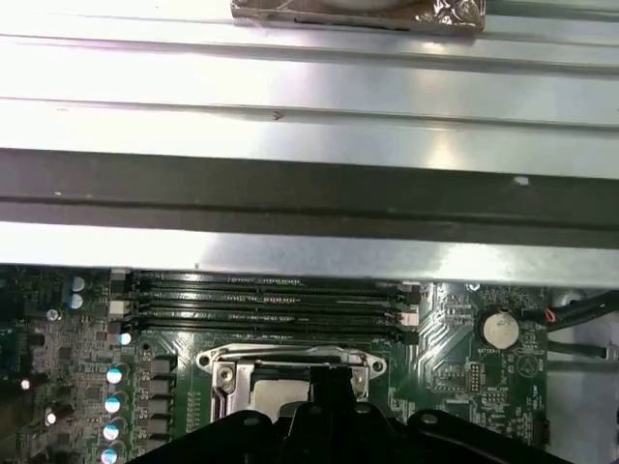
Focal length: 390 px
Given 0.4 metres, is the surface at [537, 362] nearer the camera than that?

yep

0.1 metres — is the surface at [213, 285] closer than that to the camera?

nope

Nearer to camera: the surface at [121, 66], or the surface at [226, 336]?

the surface at [226, 336]

